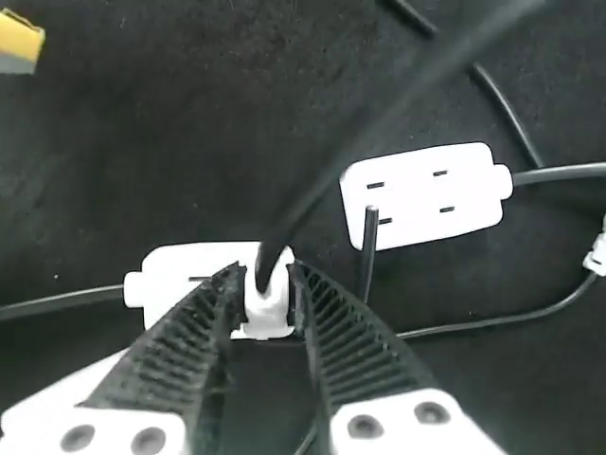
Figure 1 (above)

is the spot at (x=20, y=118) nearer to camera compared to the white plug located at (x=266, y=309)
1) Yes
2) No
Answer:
2
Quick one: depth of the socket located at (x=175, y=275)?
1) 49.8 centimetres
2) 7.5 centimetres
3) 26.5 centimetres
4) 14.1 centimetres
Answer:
4
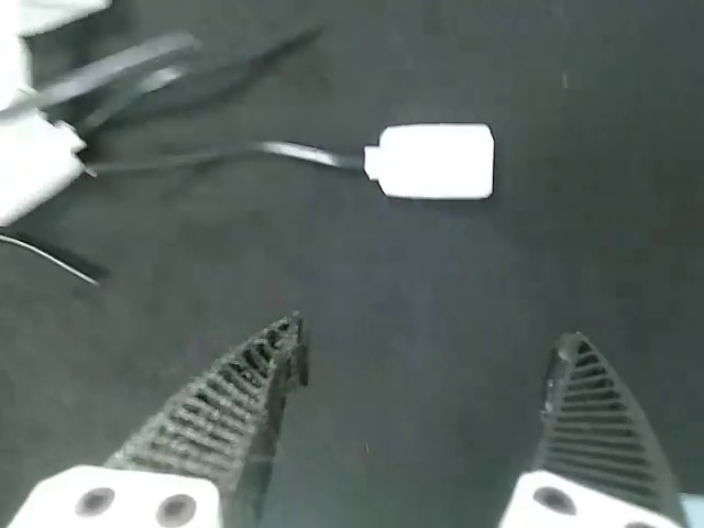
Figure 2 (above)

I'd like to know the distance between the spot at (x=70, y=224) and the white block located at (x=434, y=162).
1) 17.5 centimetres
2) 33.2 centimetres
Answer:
1
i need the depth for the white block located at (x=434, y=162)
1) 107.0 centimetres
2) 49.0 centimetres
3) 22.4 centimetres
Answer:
3
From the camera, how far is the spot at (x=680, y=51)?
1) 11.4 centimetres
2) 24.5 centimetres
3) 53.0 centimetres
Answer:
2
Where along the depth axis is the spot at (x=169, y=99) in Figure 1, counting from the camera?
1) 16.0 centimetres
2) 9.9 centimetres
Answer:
1
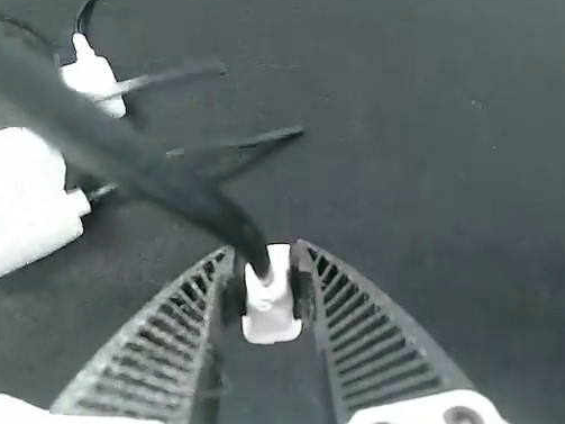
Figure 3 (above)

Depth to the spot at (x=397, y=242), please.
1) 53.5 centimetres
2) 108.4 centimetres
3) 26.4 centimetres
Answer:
3
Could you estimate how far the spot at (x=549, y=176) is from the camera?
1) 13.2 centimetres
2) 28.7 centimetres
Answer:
2
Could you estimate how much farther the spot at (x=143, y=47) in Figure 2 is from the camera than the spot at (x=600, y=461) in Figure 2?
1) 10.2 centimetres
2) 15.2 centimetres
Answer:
2
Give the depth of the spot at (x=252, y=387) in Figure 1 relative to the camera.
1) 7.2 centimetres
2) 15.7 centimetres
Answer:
2
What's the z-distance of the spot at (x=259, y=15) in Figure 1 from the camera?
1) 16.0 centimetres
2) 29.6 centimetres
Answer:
1
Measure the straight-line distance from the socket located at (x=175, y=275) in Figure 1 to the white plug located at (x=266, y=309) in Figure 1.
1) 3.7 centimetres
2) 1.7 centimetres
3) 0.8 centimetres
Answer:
1
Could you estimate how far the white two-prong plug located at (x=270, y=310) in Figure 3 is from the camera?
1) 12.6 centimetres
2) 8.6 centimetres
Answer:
1
